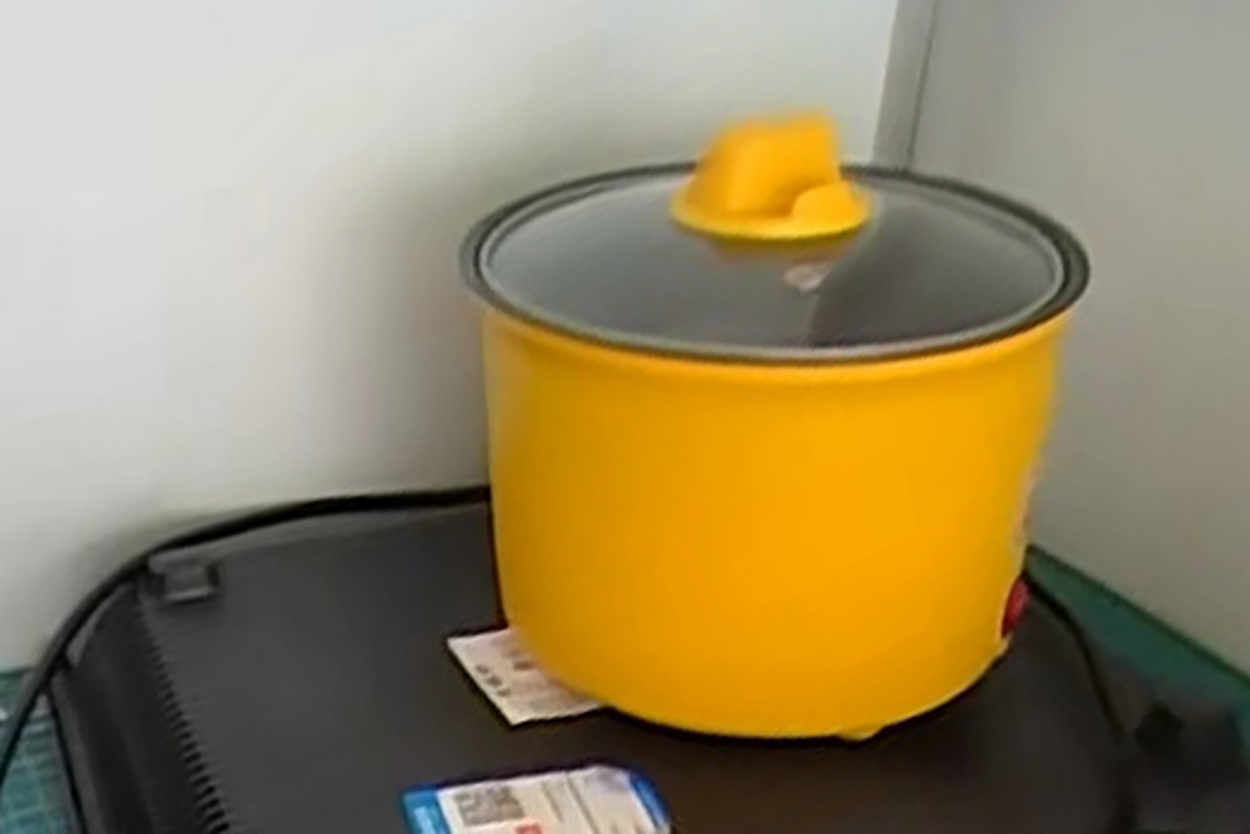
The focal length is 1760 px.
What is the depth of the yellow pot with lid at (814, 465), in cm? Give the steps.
Edges: (462, 273), (1091, 273)
Physical size ≈ 18.6 cm
Size in pixels = 1091 − 462 = 629 px
Distance from the camera = focal length × physical size ÷ size in pixels = 1760 × 18.6 ÷ 629 = 52.0 cm
